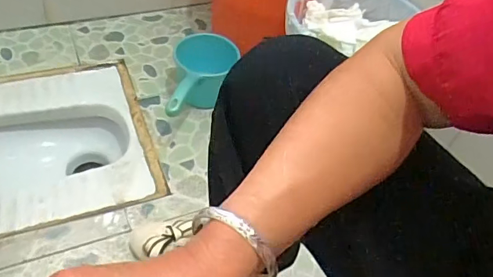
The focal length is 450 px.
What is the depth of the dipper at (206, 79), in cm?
92.1
